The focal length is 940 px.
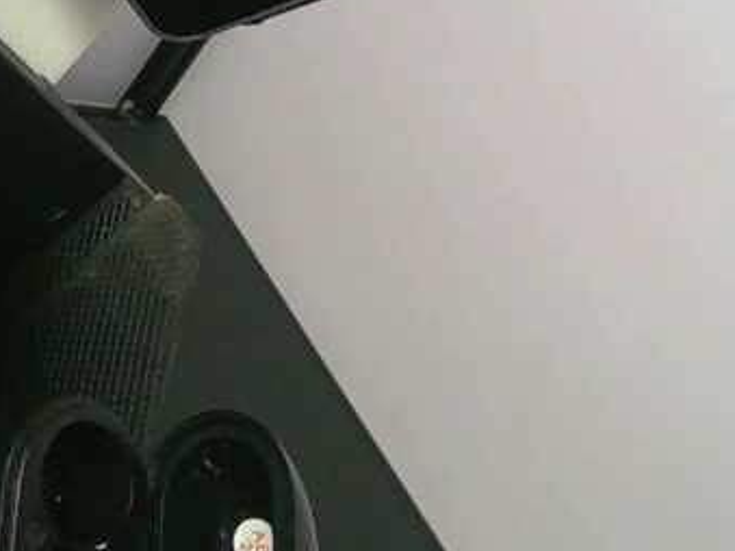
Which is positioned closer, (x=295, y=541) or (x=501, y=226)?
(x=295, y=541)

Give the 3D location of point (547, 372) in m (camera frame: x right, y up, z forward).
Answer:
(0.134, -0.073, 0.726)

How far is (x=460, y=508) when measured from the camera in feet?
2.532

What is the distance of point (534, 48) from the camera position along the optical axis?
2.385ft

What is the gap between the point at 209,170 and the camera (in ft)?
3.056

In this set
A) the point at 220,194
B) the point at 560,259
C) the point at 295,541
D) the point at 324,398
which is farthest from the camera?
the point at 220,194

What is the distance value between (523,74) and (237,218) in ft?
1.048

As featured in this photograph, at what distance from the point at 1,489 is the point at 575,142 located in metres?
0.655

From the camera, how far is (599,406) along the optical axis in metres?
0.705

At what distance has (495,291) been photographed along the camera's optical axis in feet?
2.462

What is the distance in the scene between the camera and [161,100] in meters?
0.964

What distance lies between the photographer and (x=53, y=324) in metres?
0.120

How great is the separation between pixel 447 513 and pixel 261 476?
0.686 m

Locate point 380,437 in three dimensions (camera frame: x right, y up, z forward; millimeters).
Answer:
(9, -139, 816)

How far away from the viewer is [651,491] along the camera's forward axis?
0.684 metres

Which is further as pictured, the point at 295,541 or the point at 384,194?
the point at 384,194

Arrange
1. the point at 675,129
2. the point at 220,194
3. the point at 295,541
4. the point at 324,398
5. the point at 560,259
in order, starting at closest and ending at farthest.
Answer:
the point at 295,541 < the point at 675,129 < the point at 560,259 < the point at 324,398 < the point at 220,194

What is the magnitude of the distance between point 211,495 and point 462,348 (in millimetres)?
659

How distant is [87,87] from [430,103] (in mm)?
359

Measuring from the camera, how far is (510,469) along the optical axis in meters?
0.746

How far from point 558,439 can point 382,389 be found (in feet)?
0.528

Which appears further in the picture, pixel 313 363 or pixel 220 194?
pixel 220 194

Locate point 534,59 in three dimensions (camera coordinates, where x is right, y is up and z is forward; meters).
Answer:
(0.125, 0.164, 0.727)
